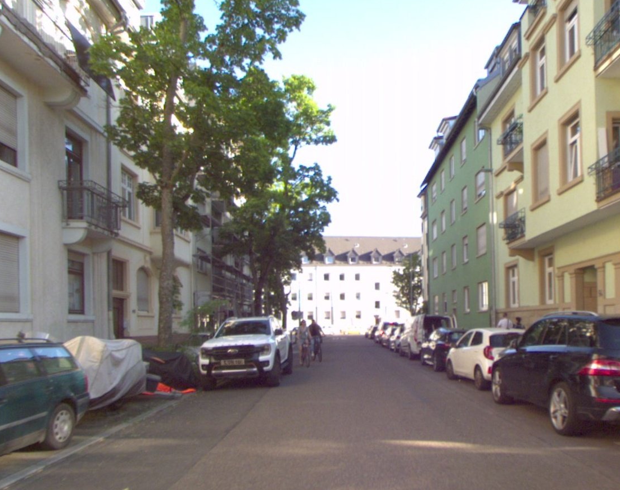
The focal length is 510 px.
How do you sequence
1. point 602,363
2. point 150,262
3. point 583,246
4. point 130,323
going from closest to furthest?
1. point 602,363
2. point 583,246
3. point 130,323
4. point 150,262

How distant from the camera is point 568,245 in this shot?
15.9 m

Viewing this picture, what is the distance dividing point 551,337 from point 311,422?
421 centimetres

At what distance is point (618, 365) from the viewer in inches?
225

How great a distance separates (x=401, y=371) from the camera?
1754 centimetres

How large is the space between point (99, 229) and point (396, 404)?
1128 centimetres

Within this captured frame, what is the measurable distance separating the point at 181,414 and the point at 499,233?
18.1 meters

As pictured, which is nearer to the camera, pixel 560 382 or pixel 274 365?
pixel 560 382

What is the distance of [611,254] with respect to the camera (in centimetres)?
1315

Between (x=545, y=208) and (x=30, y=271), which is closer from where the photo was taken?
(x=30, y=271)

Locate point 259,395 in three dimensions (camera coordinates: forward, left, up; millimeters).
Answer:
(12184, 1156, -3643)

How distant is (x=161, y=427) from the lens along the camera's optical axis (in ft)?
29.5

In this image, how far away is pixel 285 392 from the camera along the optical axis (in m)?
12.5

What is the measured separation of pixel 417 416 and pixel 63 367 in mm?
5743

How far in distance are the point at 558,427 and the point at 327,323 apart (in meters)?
72.7

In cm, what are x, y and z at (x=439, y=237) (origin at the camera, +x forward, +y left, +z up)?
(3821, -999, 48)

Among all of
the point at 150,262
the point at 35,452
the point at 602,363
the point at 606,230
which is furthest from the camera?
the point at 150,262

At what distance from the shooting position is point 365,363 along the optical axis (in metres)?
20.5

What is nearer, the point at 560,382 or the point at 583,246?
the point at 560,382

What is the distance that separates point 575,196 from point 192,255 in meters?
16.1

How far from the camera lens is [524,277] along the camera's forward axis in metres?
20.0

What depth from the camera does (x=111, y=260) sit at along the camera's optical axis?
17485 millimetres

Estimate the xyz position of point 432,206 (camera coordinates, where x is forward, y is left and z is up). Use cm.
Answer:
(4147, -1015, 306)
